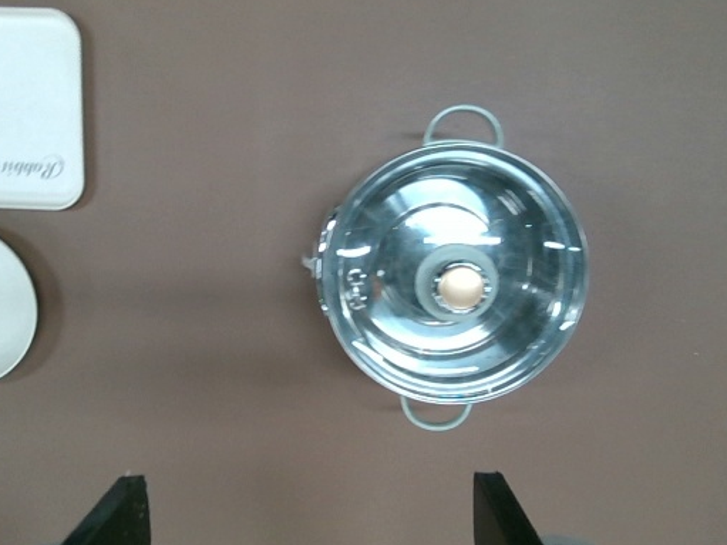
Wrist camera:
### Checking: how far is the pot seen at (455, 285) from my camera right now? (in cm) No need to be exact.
Approx. 46 cm.

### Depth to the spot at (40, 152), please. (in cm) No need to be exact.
Approx. 62 cm.

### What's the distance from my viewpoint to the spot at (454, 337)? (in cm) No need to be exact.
Approx. 58 cm.

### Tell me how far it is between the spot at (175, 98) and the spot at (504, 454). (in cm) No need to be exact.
Approx. 57 cm.

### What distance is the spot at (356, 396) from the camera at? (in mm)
Approx. 658 mm.

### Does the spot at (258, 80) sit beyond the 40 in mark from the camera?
No.

